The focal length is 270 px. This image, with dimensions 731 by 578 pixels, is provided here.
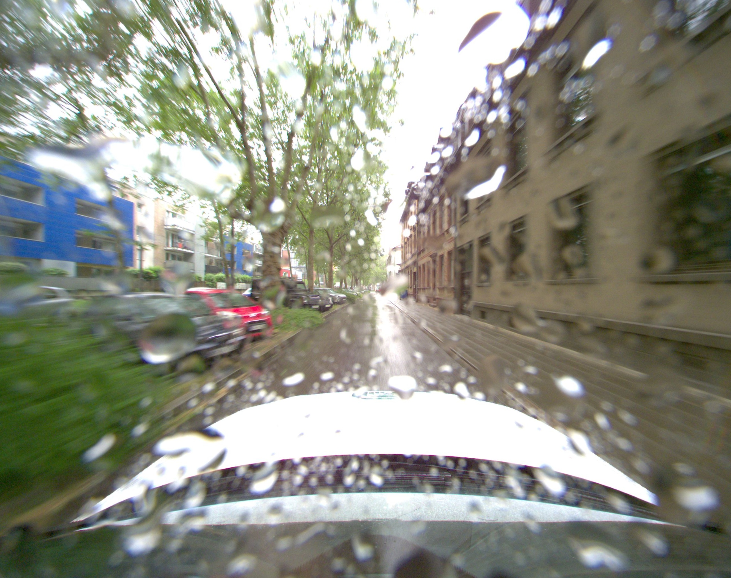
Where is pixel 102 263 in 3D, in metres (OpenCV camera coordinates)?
(-25.50, -2.27, 25.98)

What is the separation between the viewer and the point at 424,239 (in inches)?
977

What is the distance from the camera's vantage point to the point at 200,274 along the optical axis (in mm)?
40755

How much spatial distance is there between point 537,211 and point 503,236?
6.43ft

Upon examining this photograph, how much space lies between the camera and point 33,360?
2.87 meters

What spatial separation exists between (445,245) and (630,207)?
12.3 metres

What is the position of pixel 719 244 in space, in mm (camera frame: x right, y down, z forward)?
(4686, -564, 3672)

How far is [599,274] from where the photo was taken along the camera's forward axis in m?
5.38

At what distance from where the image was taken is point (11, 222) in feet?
64.0

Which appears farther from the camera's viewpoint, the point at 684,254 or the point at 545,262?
the point at 545,262

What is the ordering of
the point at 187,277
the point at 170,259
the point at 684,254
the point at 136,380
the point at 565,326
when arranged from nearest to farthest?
1. the point at 136,380
2. the point at 684,254
3. the point at 565,326
4. the point at 187,277
5. the point at 170,259

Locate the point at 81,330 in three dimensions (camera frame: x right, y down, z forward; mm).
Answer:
(-3330, 493, 3156)

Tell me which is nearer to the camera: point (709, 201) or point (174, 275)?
point (709, 201)

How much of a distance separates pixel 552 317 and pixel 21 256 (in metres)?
32.9

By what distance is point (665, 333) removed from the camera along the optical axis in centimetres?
402

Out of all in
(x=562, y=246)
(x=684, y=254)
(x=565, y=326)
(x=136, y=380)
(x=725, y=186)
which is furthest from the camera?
(x=562, y=246)

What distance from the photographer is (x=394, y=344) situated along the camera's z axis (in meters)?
7.69

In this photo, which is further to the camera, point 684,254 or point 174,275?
point 174,275

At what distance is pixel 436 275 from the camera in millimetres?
19690

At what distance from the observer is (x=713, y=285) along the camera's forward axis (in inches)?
139

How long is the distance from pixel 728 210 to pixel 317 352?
7.46 meters

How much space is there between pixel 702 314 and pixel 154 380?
6696mm

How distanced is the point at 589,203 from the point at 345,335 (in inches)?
284
